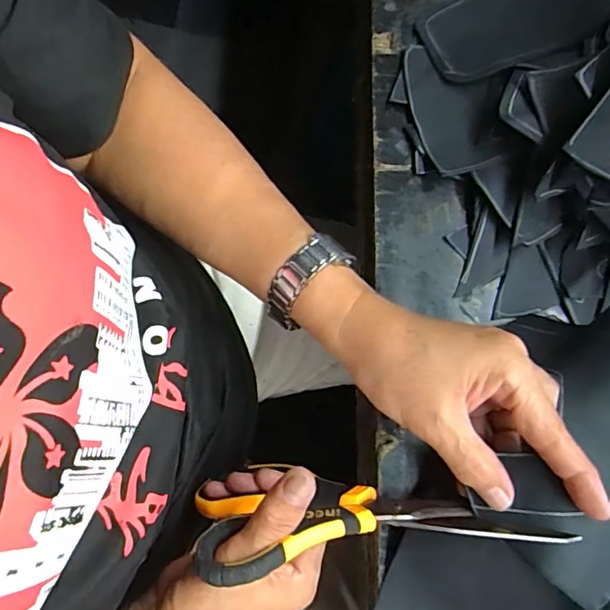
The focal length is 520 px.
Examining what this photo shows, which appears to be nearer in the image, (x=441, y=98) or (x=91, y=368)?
(x=91, y=368)

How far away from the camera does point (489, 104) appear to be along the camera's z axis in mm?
321

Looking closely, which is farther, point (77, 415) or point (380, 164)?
point (380, 164)

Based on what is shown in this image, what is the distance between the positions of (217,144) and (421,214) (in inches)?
5.18

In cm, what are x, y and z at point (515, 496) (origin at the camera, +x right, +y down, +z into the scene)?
(10.5, 9.5, 25.7)

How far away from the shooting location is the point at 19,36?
20.6cm

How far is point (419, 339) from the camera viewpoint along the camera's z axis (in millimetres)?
250

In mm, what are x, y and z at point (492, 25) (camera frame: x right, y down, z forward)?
(120, -179, 334)

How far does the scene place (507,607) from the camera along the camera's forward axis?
0.27 meters

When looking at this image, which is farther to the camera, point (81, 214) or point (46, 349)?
point (81, 214)

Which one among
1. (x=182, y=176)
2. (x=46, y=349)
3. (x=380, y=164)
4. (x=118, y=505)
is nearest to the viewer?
(x=46, y=349)

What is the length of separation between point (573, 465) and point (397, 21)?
0.961 ft

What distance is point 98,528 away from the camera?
0.768ft

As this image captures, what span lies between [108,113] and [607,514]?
1.020 ft

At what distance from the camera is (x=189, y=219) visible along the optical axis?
286 mm

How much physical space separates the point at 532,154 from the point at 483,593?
0.24m

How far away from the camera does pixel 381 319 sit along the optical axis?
10.21 inches

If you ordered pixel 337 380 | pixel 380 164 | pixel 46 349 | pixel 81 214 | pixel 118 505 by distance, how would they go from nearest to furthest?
pixel 46 349 < pixel 81 214 < pixel 118 505 < pixel 380 164 < pixel 337 380

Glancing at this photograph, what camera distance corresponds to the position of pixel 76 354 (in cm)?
19.5

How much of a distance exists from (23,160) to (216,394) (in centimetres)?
19.2

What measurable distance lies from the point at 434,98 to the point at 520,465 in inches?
8.93

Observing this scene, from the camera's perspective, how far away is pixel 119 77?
0.893 ft

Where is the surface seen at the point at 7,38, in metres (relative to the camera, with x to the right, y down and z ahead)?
(-0.115, -0.103, 0.201)
